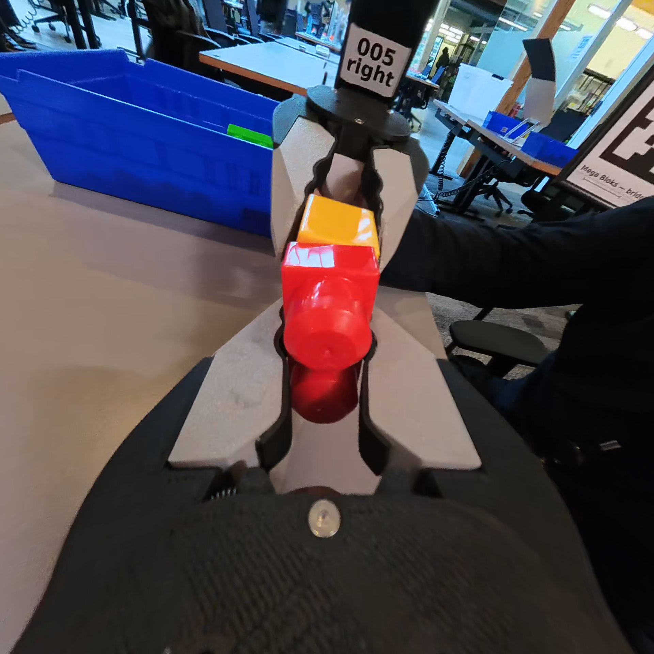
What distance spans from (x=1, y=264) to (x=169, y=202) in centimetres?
15.7

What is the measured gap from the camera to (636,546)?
26.5 centimetres

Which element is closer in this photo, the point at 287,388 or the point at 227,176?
the point at 287,388

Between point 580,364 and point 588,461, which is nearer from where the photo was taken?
point 588,461

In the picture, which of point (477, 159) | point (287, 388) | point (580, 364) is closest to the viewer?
point (287, 388)

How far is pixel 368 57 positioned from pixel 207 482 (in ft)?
0.780

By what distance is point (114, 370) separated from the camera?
19.0 centimetres

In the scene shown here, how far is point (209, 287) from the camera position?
0.865 ft

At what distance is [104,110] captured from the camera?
0.250 metres

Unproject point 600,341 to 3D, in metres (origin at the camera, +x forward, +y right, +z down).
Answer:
(0.331, 0.330, 0.017)

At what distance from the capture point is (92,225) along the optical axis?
0.279 m

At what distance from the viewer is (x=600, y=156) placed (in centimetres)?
68.7

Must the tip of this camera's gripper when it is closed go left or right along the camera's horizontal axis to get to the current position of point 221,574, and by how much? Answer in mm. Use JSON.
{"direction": "left", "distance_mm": 16}

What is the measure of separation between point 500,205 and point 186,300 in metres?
3.863

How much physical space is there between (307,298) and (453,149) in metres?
5.651

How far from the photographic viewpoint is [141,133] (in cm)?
26.3

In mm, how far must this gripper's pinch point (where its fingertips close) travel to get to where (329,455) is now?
109

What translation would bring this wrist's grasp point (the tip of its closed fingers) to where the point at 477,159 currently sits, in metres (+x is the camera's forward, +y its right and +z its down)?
(3.550, 2.030, -2.245)

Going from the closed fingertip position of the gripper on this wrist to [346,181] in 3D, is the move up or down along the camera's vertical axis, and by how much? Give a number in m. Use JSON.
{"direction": "up", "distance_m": 0.086}

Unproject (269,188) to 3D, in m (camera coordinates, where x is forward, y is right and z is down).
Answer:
(0.296, -0.062, -0.150)

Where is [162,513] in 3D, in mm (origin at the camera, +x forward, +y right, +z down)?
(54, -32, 37)

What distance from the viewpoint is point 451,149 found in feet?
14.782

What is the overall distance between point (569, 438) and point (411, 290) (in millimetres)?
255

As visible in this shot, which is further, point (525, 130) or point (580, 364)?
point (525, 130)

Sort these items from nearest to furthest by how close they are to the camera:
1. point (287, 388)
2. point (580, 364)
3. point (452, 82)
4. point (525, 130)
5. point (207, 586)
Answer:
point (207, 586)
point (287, 388)
point (580, 364)
point (525, 130)
point (452, 82)

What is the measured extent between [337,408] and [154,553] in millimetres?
62

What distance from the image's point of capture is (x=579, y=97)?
403.7cm
